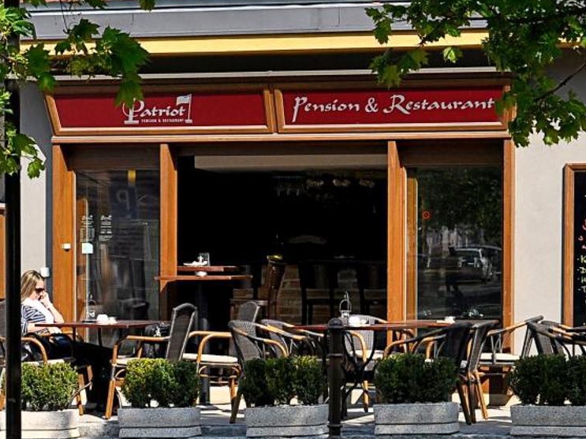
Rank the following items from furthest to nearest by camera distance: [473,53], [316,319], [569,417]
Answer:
[316,319], [473,53], [569,417]

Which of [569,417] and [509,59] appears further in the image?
[569,417]

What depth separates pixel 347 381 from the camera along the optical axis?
14.0m

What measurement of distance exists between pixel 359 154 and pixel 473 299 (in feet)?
6.64

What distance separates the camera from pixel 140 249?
17849mm

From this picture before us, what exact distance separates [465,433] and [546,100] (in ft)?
18.4

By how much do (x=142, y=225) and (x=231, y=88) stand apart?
1.94m

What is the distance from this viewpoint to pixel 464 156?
1688cm

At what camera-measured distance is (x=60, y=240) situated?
17.7 m

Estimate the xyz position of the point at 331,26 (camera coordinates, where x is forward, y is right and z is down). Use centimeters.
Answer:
(1641, 40, -199)

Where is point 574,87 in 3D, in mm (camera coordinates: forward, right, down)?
(16301, 2925, -1368)

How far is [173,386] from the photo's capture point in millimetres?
13038

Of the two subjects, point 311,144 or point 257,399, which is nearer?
point 257,399

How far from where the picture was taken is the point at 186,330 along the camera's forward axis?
1456 centimetres

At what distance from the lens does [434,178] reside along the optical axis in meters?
17.0

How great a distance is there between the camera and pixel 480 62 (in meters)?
16.2

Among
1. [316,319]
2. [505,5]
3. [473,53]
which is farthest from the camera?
[316,319]

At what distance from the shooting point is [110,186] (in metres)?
17.9

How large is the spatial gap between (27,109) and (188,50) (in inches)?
88.7

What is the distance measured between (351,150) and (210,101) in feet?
5.28

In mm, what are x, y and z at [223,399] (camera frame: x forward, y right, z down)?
(16403, -724, 1887)

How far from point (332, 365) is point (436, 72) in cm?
533
